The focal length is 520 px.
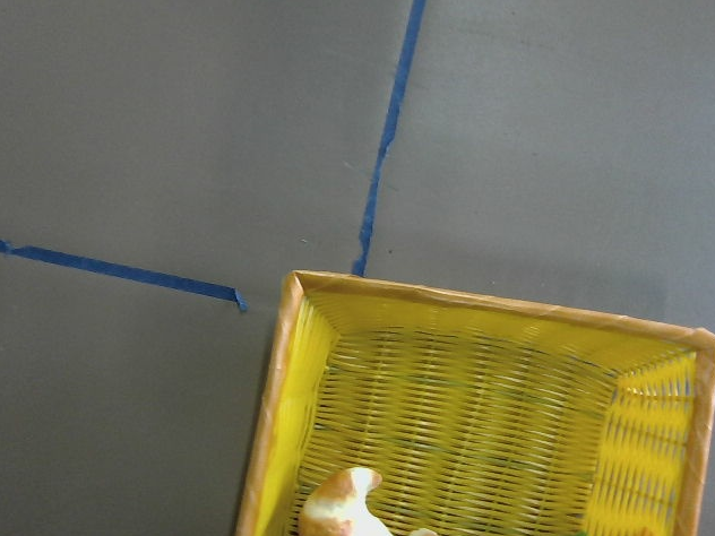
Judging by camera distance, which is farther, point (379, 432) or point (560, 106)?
point (560, 106)

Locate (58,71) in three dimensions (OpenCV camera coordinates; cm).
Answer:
(-24.0, -15.8, 41.9)

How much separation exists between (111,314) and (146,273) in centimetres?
4.2

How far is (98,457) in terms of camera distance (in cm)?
39.7

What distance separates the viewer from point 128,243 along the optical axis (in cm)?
40.9

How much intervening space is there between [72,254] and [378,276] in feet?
0.783

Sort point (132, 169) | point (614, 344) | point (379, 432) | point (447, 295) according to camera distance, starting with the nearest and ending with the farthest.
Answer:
point (447, 295)
point (614, 344)
point (379, 432)
point (132, 169)

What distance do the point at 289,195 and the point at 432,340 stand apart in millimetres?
158

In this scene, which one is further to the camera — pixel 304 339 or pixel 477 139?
pixel 477 139

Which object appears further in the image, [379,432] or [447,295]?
[379,432]

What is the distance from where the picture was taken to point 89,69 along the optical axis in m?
0.419

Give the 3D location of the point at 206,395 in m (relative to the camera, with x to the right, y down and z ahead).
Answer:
(-0.115, 0.097, 0.400)

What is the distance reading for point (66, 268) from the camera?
0.408 meters

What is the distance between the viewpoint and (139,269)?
0.407 meters

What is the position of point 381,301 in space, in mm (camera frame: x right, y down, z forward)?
(16, 22, 346)

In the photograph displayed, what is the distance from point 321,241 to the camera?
16.07 inches

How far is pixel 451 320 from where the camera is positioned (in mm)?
363

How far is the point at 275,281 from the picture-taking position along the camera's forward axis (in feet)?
1.332

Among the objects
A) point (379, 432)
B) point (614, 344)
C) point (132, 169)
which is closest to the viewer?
point (614, 344)

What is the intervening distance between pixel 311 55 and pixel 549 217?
22.8 cm

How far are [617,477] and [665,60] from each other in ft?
1.070

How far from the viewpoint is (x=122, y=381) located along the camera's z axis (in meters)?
0.401

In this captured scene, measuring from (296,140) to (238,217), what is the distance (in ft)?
0.251
